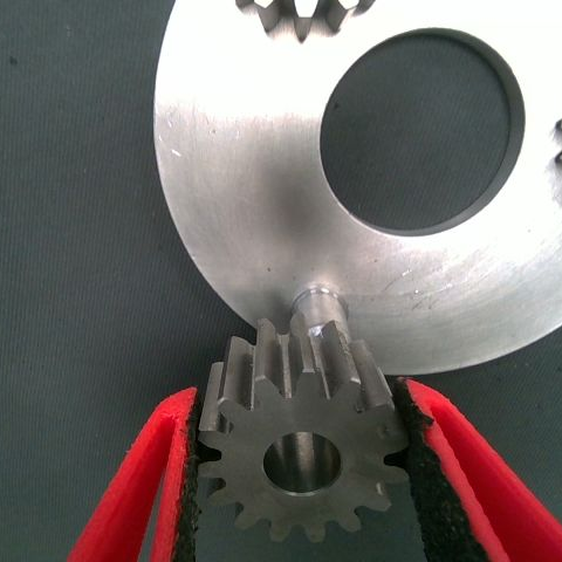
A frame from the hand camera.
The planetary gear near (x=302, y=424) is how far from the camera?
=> 83 mm
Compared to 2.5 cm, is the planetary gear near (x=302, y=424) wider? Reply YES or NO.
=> YES
